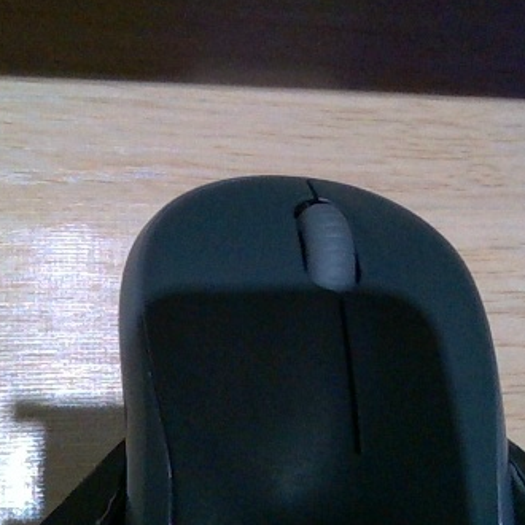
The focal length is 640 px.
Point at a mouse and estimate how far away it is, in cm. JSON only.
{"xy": [322, 519], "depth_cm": 7.6}
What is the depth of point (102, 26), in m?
0.125
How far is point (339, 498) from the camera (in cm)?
7.7
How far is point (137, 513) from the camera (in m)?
0.079
